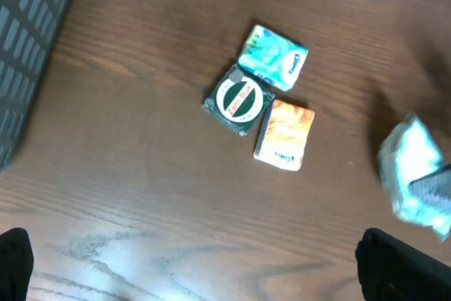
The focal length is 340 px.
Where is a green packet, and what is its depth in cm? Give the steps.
Position in the image: (238, 101)
Endpoints: (217, 84), (259, 117)
Apparent size = √((259 − 217)² + (117 − 84)²) = 53 px
Real size ≈ 6.3 cm
Distance from the camera = focal length × real size ÷ apparent size = 340 × 6.3 ÷ 53 = 40.4 cm
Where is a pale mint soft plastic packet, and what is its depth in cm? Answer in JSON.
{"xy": [409, 154], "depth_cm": 34.4}
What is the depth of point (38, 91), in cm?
40.8
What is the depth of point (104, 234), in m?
0.401
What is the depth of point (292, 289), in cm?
41.4
